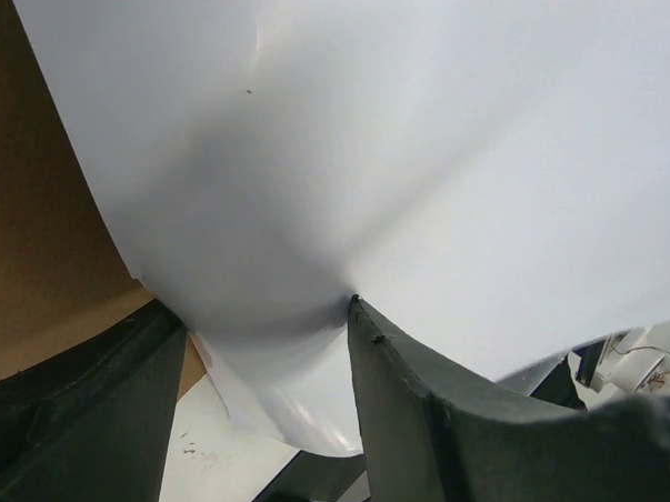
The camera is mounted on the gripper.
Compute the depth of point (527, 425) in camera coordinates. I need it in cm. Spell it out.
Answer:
Four centimetres
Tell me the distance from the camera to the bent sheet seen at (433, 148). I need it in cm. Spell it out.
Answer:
Fifteen centimetres
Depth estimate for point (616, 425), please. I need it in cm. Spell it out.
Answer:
Four centimetres
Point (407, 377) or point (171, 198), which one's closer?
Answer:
Point (407, 377)
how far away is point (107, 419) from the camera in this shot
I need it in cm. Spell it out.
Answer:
Eight centimetres
